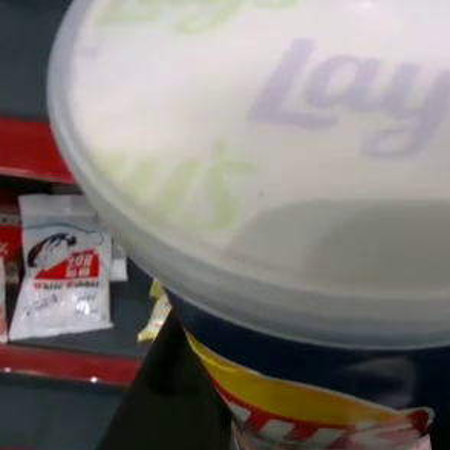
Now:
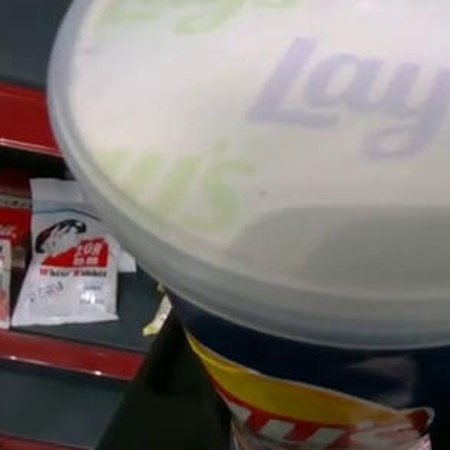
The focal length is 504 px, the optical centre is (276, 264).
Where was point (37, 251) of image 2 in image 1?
[30, 266]
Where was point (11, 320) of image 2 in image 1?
[9, 334]
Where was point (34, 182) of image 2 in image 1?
[22, 199]
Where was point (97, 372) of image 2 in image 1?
[93, 380]
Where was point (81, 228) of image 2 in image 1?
[72, 241]
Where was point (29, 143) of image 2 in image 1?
[21, 169]
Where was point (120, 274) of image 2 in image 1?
[112, 284]
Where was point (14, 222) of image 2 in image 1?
[5, 239]
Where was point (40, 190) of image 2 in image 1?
[29, 206]
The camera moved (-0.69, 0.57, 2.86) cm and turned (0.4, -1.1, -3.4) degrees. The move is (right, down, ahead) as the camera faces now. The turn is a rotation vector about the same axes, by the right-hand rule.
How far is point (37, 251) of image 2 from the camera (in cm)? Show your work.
Match in image 1: (30, 266)
Lens distortion: small
Corrected for the turn = (30, 266) rotated by (-0.4, 1.1, 3.4) degrees = (42, 255)
Parallax in x = 42 - 37 = 5 px, too small to triangulate
Depth by eye ≈ 69.8 cm
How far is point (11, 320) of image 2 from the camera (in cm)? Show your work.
Match in image 1: (9, 334)
Lens distortion: small
Corrected for the turn = (9, 334) rotated by (-0.4, 1.1, 3.4) degrees = (17, 321)
Parallax in x = 17 - 11 = 6 px, too small to triangulate
Depth by eye ≈ 67.9 cm
